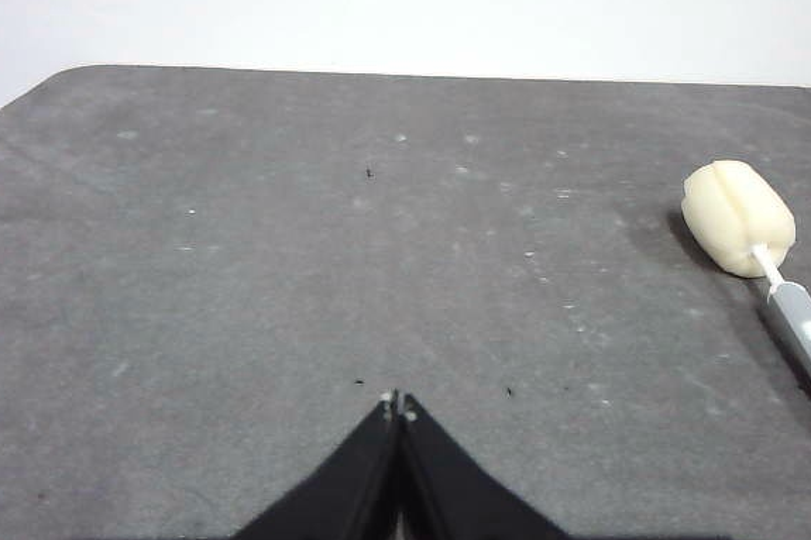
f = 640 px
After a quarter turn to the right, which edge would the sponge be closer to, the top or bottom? Bottom.
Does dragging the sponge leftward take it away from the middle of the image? No.
